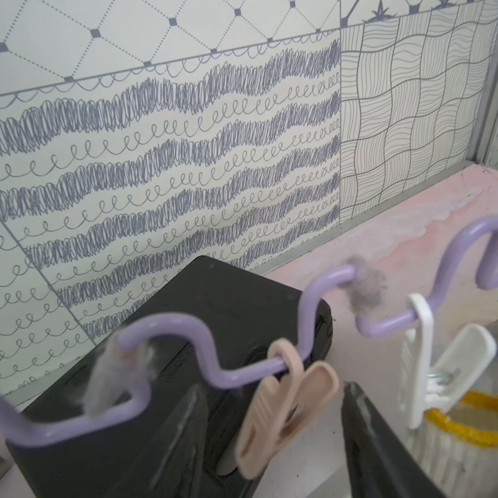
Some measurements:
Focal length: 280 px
* **fingers to the black case at <242, 303> forward along the tool axis (cm):** 16.5
* **the black case at <242, 303> sideways distance from gripper (cm; positive means left):** 3.2
